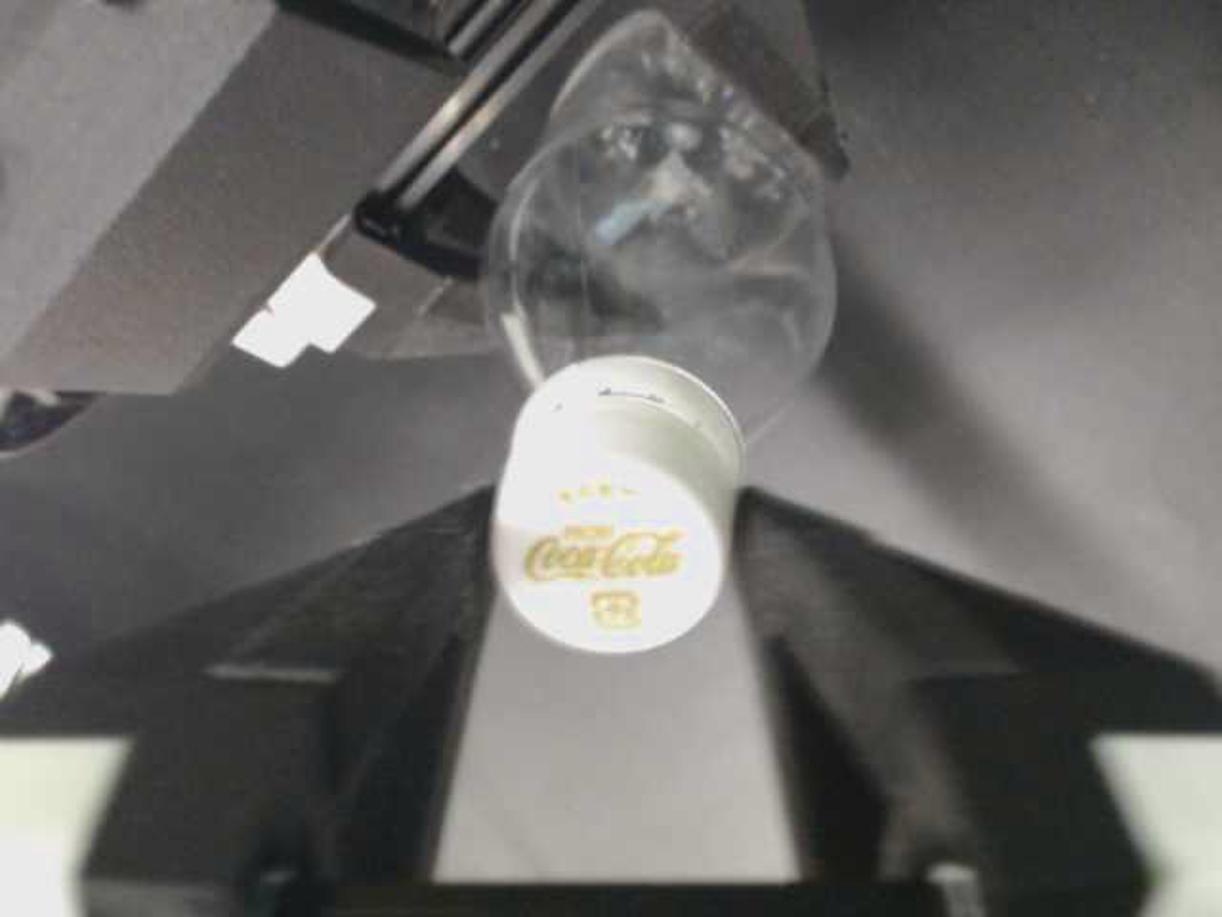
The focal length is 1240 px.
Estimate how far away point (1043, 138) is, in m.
0.309
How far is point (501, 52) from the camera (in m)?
0.221
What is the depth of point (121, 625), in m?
0.433
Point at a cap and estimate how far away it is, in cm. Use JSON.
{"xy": [613, 516], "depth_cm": 14.9}
